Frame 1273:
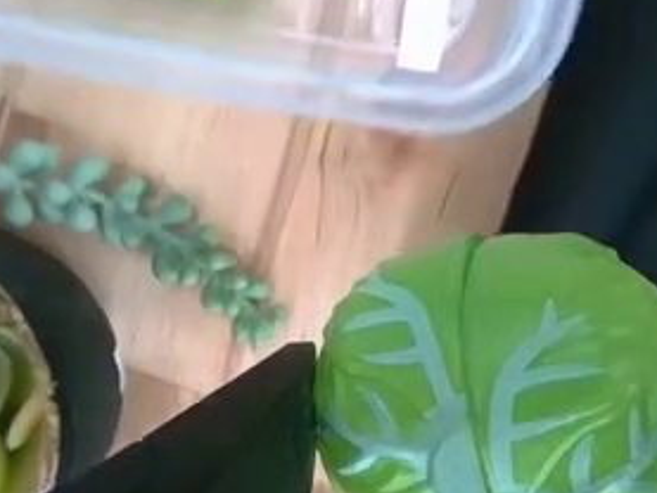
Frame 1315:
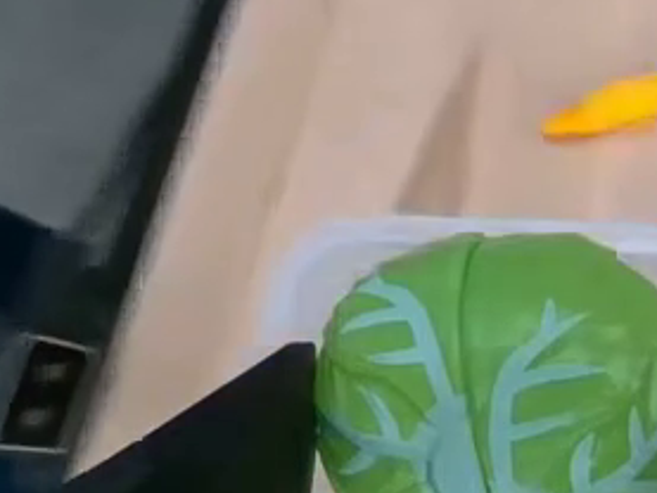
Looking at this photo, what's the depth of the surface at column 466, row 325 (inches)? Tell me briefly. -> 3.5 inches from the camera.
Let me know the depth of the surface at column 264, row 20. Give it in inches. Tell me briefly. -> 14.5 inches or so.
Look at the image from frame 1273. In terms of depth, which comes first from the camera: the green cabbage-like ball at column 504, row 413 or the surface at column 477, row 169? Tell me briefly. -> Should be the green cabbage-like ball at column 504, row 413.
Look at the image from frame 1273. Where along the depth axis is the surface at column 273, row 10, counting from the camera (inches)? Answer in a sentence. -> I'd estimate 8.7 inches.
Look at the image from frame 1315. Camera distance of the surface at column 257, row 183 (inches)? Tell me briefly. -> 13.5 inches from the camera.
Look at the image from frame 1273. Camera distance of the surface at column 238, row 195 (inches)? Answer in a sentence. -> Its depth is about 9.0 inches.
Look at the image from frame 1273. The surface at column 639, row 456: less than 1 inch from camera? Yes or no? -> No
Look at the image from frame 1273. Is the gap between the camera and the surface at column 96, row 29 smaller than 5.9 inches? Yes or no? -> No
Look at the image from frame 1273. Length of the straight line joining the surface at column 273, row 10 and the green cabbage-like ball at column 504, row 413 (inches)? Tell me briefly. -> Approximately 6.4 inches.
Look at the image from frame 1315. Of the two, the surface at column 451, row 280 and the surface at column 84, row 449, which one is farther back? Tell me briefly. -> The surface at column 84, row 449, by depth.
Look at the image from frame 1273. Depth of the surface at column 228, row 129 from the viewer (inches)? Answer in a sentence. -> The surface at column 228, row 129 sits about 9.0 inches away.
